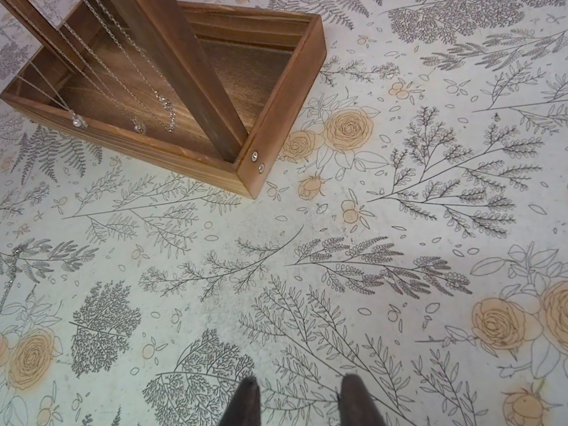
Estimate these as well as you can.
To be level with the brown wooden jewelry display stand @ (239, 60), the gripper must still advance 0.29 metres.
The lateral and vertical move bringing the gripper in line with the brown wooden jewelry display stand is 0.06 metres left and 0.07 metres up.
